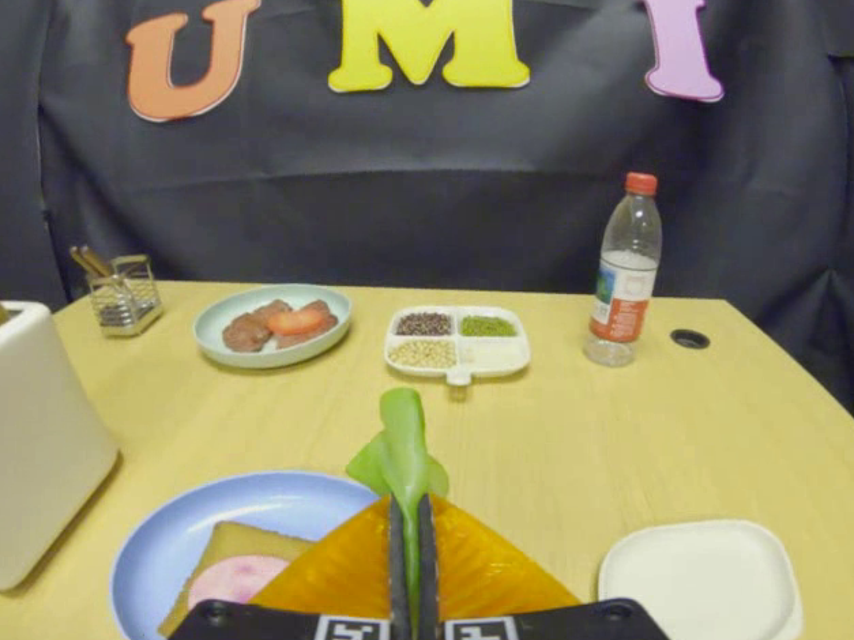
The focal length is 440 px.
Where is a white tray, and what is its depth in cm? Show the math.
Location: (489, 353)
Opposite edges: (384, 345), (529, 345)
Size in the image = 529 − 384 = 145 px
Real size ≈ 16.2 cm
Distance = focal length × real size ÷ size in the image = 440 × 16.2 ÷ 145 = 49.2 cm
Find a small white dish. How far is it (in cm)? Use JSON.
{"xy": [707, 575], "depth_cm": 17.6}
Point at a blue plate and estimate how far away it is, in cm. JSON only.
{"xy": [296, 503], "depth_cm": 25.7}
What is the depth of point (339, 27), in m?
0.62
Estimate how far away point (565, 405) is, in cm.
39.4
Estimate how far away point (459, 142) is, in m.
0.70
